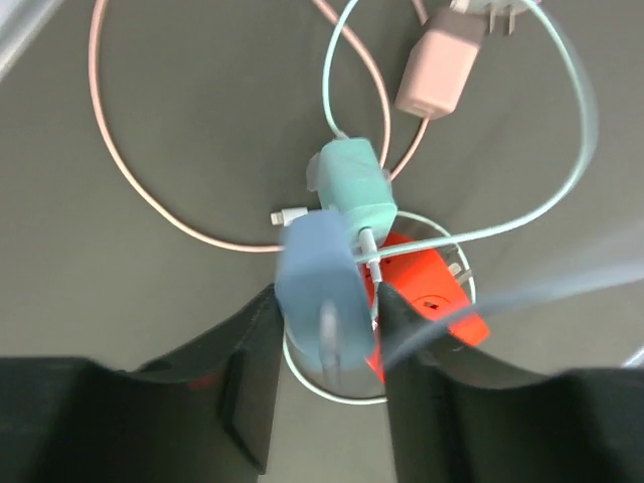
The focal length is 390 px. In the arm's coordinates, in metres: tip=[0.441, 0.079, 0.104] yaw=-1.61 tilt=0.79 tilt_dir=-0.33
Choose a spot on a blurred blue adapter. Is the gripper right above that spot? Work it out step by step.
Blurred blue adapter: pixel (317, 282)
Going straight down, the gripper lands at: (329, 292)
Error right in the image: about -0.011 m
Error up in the image: about 0.011 m
Image right, in the arm's axes = (cos(yaw), sin(yaw)) = (cos(-1.61), sin(-1.61)) = (-0.039, -0.999)
Image up, in the arm's axes = (-sin(yaw), cos(yaw)) = (0.999, -0.039)
Move = error right * image right + error up * image up = -0.011 * (-0.039, -0.999) + 0.011 * (0.999, -0.039) = (0.011, 0.011) m
New position = tip + move = (0.441, 0.079) + (0.011, 0.011) = (0.452, 0.090) m
Distance to move = sqrt(0.011^2 + 0.011^2) = 0.016 m
Lined up (within 0.02 m)? 0.016 < 0.02, so yes
